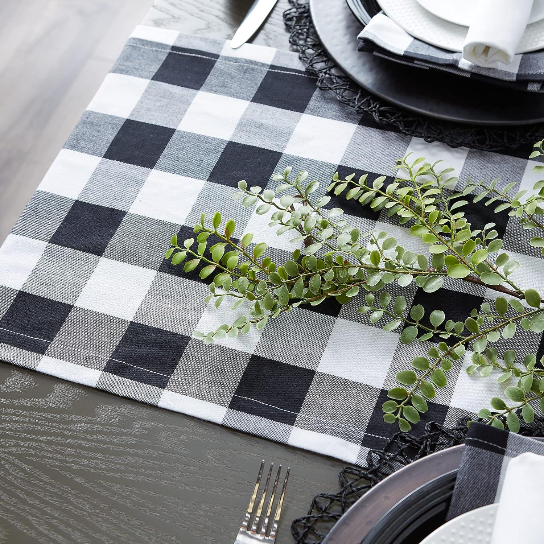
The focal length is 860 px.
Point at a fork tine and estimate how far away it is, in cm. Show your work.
Position in the image: (270, 503)
Endpoints: (262, 536), (280, 464)
Size in the image = sqrt((280 - 262)**2 + (536 - 464)**2) = 74 px
Physical size ~ 5.1 cm
Distance from the camera = focal length * physical size / size in the image = 860 * 5.1 / 74 = 59.3 cm
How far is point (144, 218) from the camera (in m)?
0.762
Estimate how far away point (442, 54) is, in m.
0.746
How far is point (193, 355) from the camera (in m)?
0.684
